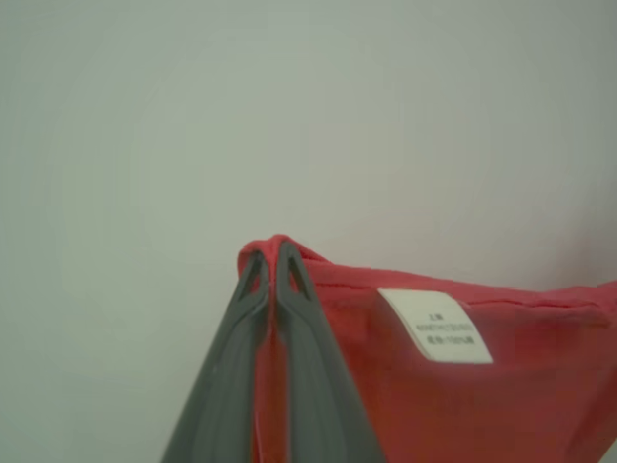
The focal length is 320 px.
- distance camera to the surface at column 427, row 93: 14 inches.
- measured distance the surface at column 205, row 179 to the surface at column 90, row 80: 5 inches.
- the surface at column 151, row 391 range from camera: 8 inches.
- the surface at column 30, row 98 camera range: 9 inches.
